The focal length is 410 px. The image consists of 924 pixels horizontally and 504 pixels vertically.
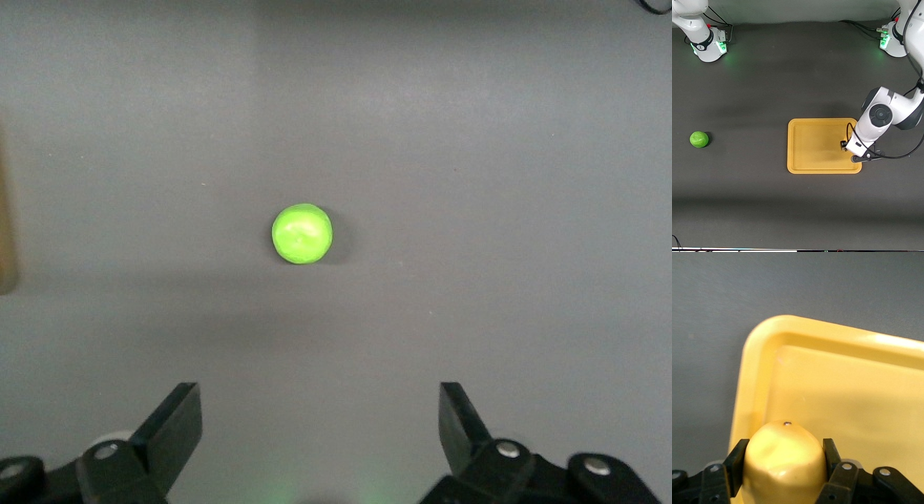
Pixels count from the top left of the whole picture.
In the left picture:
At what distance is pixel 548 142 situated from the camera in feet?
1.759

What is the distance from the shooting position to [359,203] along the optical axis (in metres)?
0.556

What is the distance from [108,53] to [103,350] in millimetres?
419

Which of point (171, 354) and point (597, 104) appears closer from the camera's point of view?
point (597, 104)

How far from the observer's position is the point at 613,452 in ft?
2.115

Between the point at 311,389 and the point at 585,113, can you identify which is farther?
the point at 311,389

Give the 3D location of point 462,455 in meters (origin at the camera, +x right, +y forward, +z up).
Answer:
(0.036, 0.119, -0.060)

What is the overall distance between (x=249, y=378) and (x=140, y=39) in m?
0.489

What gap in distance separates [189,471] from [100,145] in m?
0.521

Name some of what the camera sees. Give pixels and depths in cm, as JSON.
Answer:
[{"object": "apple", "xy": [301, 232], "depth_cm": 49.7}]

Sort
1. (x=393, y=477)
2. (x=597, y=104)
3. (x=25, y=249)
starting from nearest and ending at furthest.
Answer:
(x=597, y=104) → (x=25, y=249) → (x=393, y=477)

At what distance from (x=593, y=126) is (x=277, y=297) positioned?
48.7 centimetres

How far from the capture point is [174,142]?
21.24 inches

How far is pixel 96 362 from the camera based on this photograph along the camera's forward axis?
61.5 centimetres

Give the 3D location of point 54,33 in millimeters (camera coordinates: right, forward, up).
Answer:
(-360, 510, 279)

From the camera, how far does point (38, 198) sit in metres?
0.558

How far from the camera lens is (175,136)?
21.17 inches

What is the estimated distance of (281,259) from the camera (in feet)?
1.889
